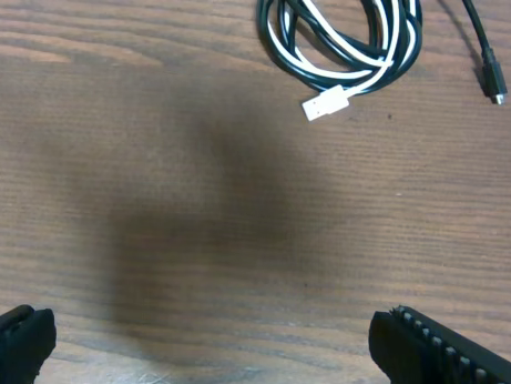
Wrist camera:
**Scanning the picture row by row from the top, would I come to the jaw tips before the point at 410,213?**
No.

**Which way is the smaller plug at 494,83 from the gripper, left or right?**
Right.

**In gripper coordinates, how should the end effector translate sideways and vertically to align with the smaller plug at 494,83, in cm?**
18.0 cm to the right; 3.8 cm up.

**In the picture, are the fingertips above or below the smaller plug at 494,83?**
Below.

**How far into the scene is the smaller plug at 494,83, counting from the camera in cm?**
Roughly 22.9 cm.

